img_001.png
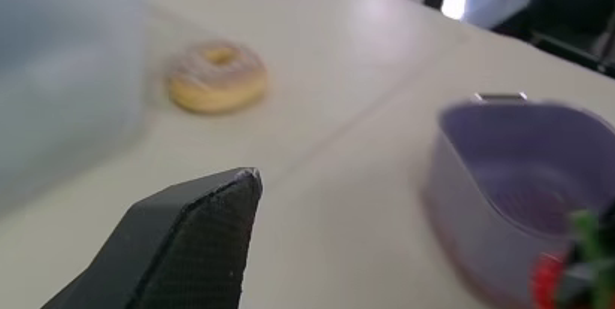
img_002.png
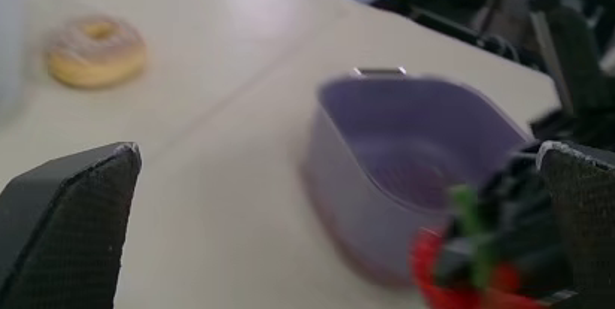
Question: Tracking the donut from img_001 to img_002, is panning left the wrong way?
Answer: No.

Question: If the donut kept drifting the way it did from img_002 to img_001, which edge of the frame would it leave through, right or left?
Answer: Right.

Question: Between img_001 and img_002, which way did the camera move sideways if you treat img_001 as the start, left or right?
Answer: Right.

